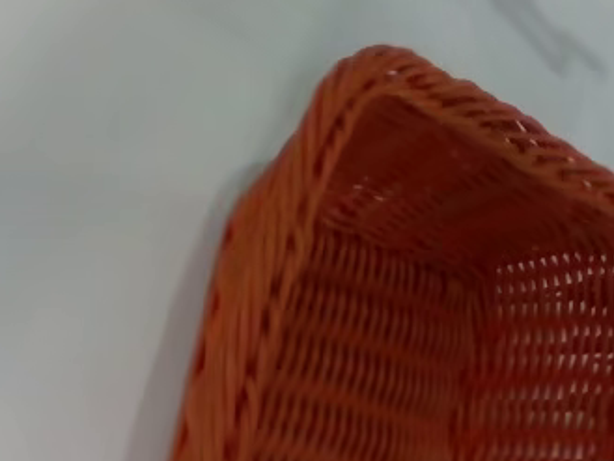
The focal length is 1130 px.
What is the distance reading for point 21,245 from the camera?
1.198 ft

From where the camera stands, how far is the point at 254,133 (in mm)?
424

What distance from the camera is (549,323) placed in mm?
487

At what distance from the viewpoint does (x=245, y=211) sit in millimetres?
389

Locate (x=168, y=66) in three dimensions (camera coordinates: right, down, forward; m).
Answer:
(-0.049, -0.058, 0.403)

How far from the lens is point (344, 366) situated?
450 mm

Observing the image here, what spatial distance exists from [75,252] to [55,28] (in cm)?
7.3

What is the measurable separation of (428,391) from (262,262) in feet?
0.545

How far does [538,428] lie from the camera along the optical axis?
1.554ft

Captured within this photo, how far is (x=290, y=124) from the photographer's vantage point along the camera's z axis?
0.434m

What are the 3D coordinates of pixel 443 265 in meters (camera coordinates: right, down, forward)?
(0.059, 0.015, 0.490)

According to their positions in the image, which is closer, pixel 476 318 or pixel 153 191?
pixel 153 191

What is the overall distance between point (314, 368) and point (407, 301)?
5.8 centimetres

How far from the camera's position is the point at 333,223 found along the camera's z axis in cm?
44.7

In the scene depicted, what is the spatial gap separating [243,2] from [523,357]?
19.4cm

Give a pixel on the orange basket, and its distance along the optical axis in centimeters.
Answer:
[342,392], 44.8 centimeters
